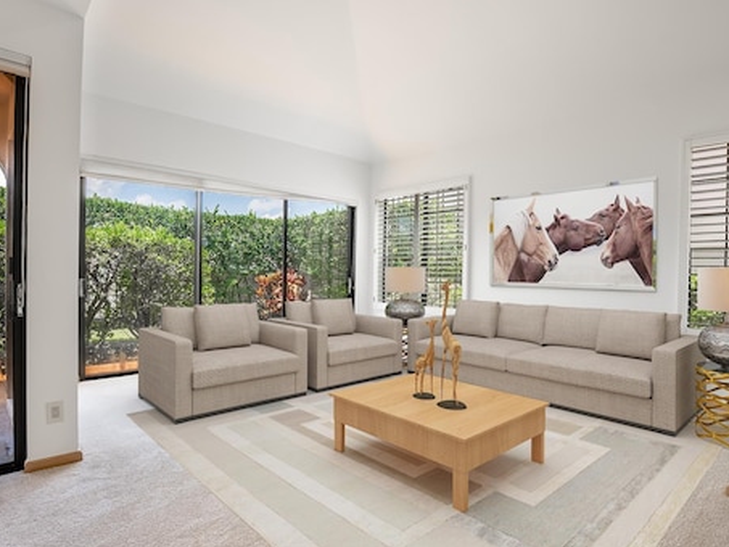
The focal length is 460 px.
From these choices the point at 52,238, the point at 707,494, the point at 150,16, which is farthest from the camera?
the point at 150,16

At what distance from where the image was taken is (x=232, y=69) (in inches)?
188

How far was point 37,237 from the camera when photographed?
2.88 metres

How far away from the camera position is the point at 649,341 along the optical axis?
3.52 meters

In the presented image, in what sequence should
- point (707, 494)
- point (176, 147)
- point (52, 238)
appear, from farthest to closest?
point (176, 147), point (52, 238), point (707, 494)

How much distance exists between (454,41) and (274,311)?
378 centimetres

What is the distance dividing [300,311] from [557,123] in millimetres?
3319

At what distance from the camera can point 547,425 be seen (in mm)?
3269

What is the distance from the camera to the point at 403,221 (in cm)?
630

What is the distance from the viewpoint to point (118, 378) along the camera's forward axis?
16.5ft

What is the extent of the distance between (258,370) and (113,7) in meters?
3.10

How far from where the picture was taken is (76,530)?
217 centimetres

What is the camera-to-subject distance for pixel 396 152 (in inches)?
243

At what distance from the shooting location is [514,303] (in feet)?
16.1

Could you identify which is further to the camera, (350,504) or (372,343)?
(372,343)

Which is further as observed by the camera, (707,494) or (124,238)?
(124,238)

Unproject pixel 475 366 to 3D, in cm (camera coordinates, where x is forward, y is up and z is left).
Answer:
(426, -88, -107)

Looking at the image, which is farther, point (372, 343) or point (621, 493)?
point (372, 343)

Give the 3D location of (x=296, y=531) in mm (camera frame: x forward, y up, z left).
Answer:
(2047, -1134, 285)

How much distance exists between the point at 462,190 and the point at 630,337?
2.66m

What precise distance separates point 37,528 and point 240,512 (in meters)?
0.85

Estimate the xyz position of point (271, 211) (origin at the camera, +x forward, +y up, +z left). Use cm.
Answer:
(600, 78, 114)

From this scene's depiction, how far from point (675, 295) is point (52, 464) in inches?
184
